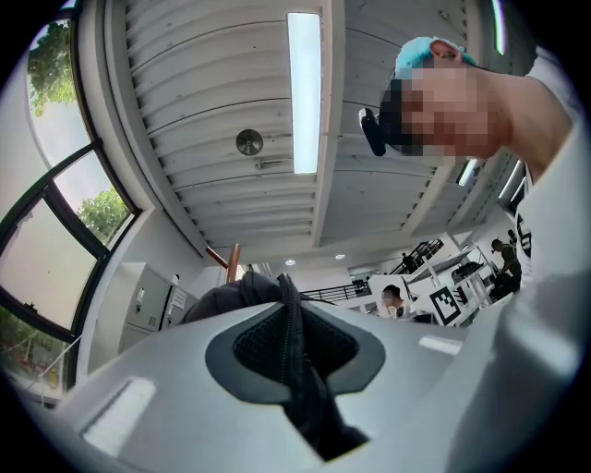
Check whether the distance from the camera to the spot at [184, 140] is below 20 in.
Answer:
nope
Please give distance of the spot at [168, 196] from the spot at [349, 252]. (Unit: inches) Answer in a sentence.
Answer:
From the spot at [168, 196] to the spot at [349, 252] it is 109 in.
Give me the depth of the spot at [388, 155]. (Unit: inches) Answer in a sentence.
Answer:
The spot at [388, 155] has a depth from the camera of 52 in.
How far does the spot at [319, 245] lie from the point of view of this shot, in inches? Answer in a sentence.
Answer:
In this image, the depth of the spot at [319, 245] is roughly 90 in.
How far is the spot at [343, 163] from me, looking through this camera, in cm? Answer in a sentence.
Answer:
The range from the camera to the spot at [343, 163] is 141 cm.
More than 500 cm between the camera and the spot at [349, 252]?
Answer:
nope
